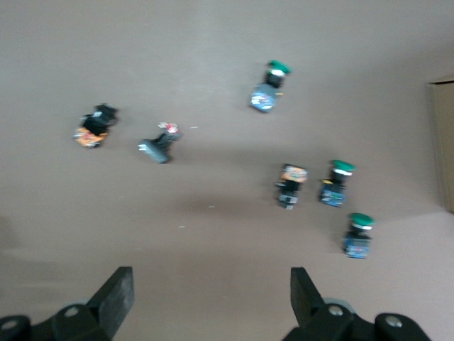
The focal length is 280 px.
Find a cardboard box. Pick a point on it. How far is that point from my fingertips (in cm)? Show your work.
Where the fingertips would meet: at (210, 271), depth ≈ 16.4 cm
Cardboard box: at (440, 90), depth ≈ 44.1 cm
Ahead = object depth − fingertip depth = 44.1 − 16.4 = 27.7 cm
Right of the fingertips ≈ 35.5 cm
Down from the fingertips ≈ -19.1 cm
Total distance = √(ahead² + right² + down²) = √(27.7² + 35.5² + (-19.1)²) = 48.9 cm
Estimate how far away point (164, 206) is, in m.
0.49
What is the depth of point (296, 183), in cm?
47.0
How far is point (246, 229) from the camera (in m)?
0.51
